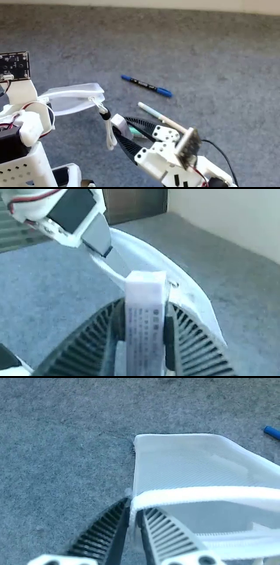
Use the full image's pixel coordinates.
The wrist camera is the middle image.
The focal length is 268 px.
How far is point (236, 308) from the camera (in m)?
0.44
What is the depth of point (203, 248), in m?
0.64
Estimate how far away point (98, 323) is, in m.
0.11
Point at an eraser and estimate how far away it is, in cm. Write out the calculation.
Location: (145, 330)
Endpoints: (125, 334), (163, 334)
Apparent span = 163 − 125 = 38 px
Actual span ≈ 1.6 cm
Depth = focal length × actual span / apparent span = 268 × 1.6 / 38 = 11.3 cm
